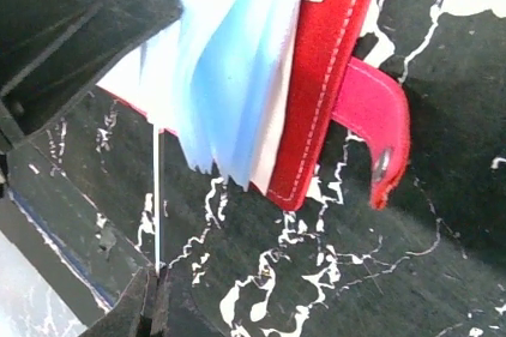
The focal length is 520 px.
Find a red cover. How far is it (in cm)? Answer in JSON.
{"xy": [331, 19], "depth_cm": 15.6}
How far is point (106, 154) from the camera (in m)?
0.29
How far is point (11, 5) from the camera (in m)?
0.16
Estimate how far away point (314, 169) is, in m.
0.19
